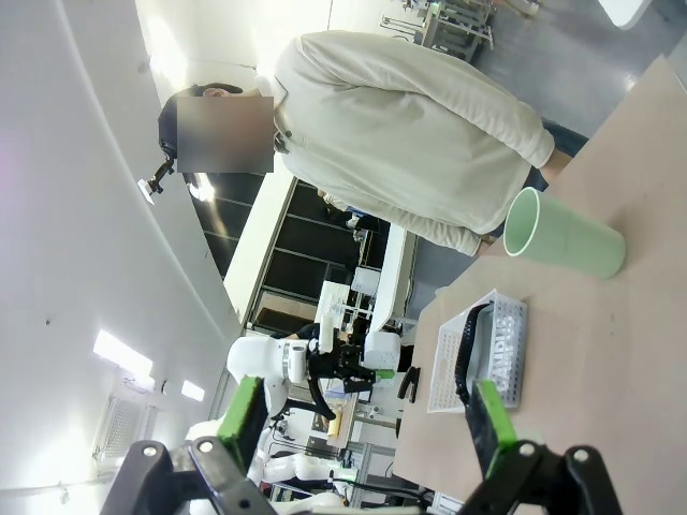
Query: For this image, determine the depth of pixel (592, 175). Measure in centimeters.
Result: 52.3
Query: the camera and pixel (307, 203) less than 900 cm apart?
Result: Yes.
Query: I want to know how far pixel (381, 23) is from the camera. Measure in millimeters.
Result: 3509
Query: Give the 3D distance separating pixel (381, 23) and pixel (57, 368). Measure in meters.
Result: 4.113
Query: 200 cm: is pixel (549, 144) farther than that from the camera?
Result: No.
